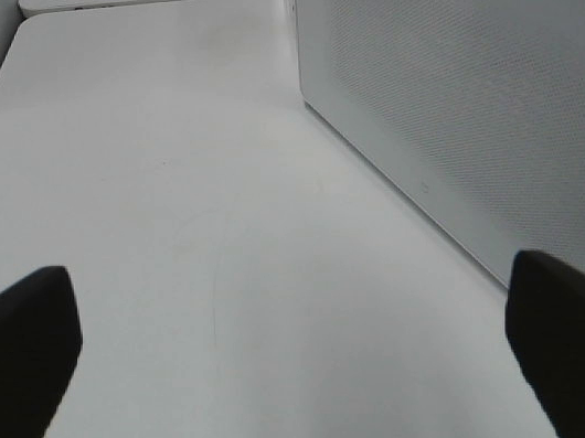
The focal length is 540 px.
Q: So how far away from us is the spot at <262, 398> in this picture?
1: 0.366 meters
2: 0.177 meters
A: 1
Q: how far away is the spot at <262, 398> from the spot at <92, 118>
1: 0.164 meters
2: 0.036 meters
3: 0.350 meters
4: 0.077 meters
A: 3
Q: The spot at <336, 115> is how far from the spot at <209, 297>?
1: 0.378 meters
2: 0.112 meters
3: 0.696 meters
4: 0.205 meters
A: 4
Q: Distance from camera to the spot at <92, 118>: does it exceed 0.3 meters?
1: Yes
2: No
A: 1
